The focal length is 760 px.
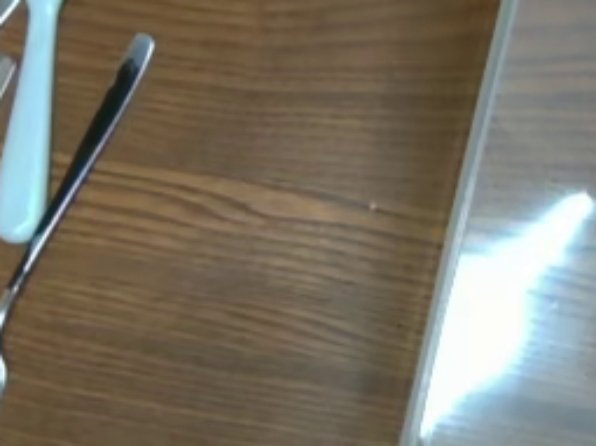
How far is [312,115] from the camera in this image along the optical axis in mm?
330

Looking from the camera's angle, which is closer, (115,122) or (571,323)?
(571,323)

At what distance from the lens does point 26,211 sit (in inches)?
12.63

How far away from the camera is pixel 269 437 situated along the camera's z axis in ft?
0.995

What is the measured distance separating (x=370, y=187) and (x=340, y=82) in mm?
48

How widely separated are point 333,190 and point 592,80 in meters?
0.123

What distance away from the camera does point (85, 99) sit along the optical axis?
334mm

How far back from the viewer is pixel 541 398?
0.994ft

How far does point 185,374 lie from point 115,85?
128 mm

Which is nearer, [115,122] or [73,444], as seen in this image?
[73,444]

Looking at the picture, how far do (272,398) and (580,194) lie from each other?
0.155 m

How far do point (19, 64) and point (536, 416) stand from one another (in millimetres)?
265

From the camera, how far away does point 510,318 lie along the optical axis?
1.017 feet

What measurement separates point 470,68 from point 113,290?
0.590 ft

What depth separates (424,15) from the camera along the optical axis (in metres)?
0.338

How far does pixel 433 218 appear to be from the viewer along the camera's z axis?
320 millimetres

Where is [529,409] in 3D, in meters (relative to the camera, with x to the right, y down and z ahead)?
(0.094, 0.076, 0.302)

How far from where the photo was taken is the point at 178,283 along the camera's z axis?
1.040 feet

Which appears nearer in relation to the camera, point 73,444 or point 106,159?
point 73,444

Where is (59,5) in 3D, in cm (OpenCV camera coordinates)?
(-10.4, -9.4, 34.1)

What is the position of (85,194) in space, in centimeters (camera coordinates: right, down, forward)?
(-9.0, -1.1, 32.6)
